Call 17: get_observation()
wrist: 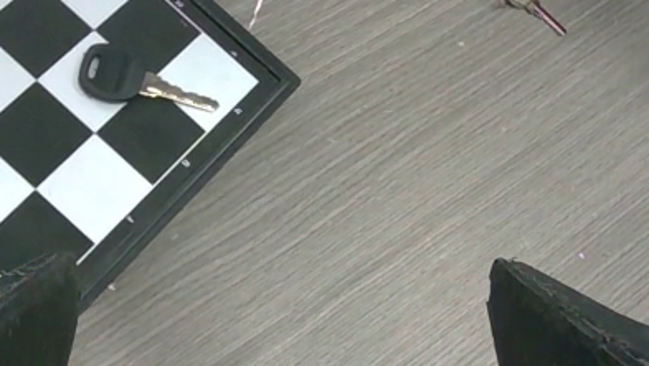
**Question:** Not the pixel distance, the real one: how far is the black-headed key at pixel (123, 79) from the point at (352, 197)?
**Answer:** A straight line from the black-headed key at pixel (123, 79) to the point at (352, 197) would be 12.5 cm long.

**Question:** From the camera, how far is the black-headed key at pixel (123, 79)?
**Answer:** Looking through the camera, the black-headed key at pixel (123, 79) is about 31.8 cm away.

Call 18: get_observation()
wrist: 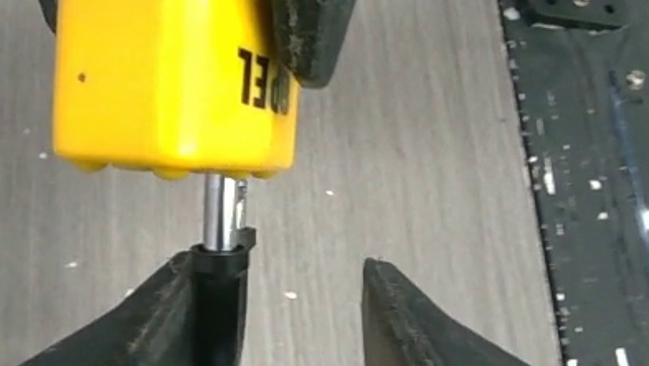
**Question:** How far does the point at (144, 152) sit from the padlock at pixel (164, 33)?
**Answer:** A string stretched from the padlock at pixel (164, 33) to the point at (144, 152) would measure 1.5 cm.

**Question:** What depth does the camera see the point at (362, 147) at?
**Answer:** The z-distance from the camera to the point at (362, 147) is 32.9 cm.

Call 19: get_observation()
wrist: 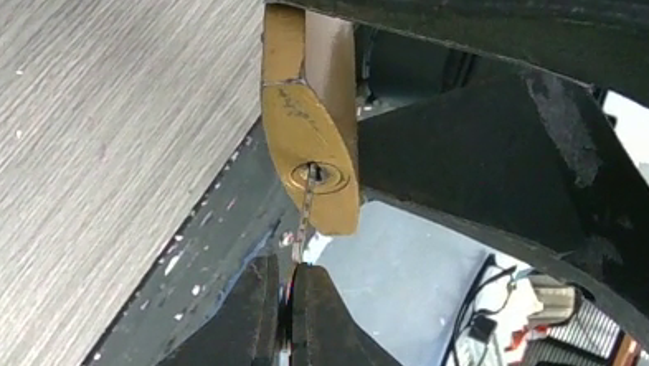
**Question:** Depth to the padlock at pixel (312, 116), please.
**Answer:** The distance from the camera to the padlock at pixel (312, 116) is 14.5 cm.

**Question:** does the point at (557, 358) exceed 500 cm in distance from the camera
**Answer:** No.

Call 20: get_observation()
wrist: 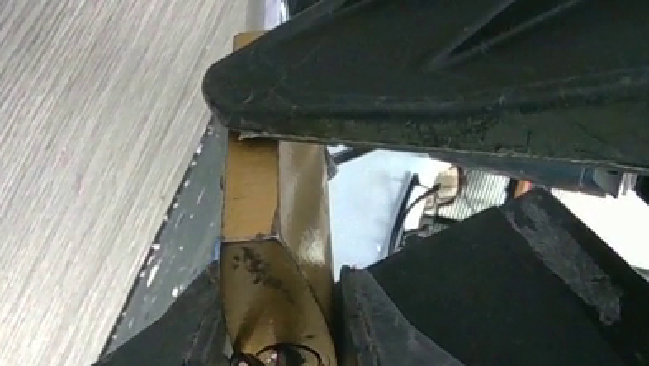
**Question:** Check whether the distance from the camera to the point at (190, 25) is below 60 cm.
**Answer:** Yes.

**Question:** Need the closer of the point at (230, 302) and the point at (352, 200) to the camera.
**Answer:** Of the point at (230, 302) and the point at (352, 200), nearest the camera position is the point at (230, 302).

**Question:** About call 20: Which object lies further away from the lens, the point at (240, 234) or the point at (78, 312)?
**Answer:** Of the point at (240, 234) and the point at (78, 312), the one with the larger depth is the point at (78, 312).

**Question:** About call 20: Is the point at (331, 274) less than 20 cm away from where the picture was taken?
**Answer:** Yes.

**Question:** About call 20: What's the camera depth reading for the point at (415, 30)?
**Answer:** The point at (415, 30) is at a depth of 11.1 cm.

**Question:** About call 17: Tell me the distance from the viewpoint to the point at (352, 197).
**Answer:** From where the picture was taken, the point at (352, 197) is about 36.0 cm away.

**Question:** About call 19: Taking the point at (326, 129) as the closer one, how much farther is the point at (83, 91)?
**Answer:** The distance from the camera to the point at (83, 91) exceeds that to the point at (326, 129) by 13.6 cm.

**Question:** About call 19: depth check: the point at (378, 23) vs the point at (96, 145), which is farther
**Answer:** For the point at (378, 23) versus the point at (96, 145), the deeper object is the point at (96, 145).

